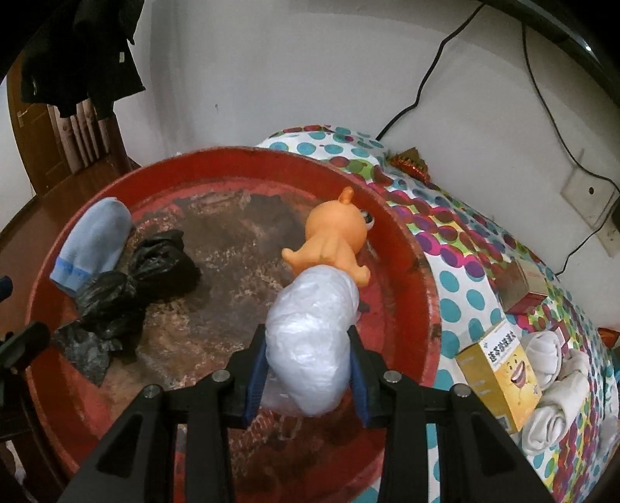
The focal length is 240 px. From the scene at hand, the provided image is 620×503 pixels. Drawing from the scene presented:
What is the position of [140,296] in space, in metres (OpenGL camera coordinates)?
(-0.117, -0.021, -0.138)

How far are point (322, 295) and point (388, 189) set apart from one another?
0.23m

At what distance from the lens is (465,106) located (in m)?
0.21

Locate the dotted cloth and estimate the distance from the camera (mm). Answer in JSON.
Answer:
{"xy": [465, 247], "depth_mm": 221}

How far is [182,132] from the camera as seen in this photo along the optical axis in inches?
25.80

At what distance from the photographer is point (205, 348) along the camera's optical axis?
13.9 centimetres

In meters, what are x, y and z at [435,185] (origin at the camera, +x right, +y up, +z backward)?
(0.196, 0.123, -0.306)

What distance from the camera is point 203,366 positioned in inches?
5.17

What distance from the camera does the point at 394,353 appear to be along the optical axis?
0.14 metres

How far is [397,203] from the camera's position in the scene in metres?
0.26

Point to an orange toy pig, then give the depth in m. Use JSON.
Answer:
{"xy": [333, 240], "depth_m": 0.144}

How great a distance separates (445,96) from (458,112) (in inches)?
1.13

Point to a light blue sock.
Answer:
[90, 243]

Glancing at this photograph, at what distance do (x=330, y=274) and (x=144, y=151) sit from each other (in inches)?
55.92

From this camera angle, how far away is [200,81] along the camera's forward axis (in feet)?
1.50

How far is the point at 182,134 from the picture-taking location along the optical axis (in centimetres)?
66.1

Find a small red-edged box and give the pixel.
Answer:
(522, 282)

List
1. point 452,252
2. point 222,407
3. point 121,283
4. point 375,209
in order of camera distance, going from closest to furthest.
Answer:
point 222,407
point 121,283
point 375,209
point 452,252

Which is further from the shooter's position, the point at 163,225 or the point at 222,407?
the point at 163,225

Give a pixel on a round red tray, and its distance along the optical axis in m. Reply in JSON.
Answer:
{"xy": [410, 247], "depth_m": 0.162}

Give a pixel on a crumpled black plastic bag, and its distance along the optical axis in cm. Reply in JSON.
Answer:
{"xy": [128, 293], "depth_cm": 12.9}

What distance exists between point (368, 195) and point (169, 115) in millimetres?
870

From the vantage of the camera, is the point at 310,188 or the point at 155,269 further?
the point at 310,188
